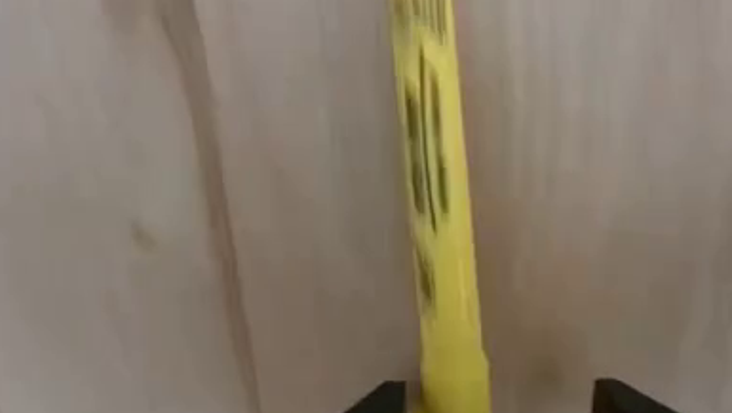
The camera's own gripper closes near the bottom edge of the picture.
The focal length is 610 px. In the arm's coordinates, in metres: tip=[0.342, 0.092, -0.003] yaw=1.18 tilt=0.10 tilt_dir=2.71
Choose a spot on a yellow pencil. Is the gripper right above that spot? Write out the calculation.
Yellow pencil: at (440, 261)
Spot straight below the gripper: (498, 402)
Gap right in the picture ≈ -0.010 m
Gap up in the picture ≈ 0.025 m
Picture right, in the arm's axes = (cos(yaw), sin(yaw)) = (cos(1.18), sin(1.18)) = (0.381, 0.925)
Picture up, in the arm's axes = (-sin(yaw), cos(yaw)) = (-0.925, 0.381)
Move = gap right × picture right + gap up × picture up = -0.010 × (0.381, 0.925) + 0.025 × (-0.925, 0.381) = (-0.027, 0.000) m
Goal = tip + move = (0.342, 0.092) + (-0.027, 0.000) = (0.315, 0.092) m
Distance to move = √((-0.027)² + 0.000²) = 0.027 m
Lined up (within 0.02 m)? 0.027 ≥ 0.02, so no
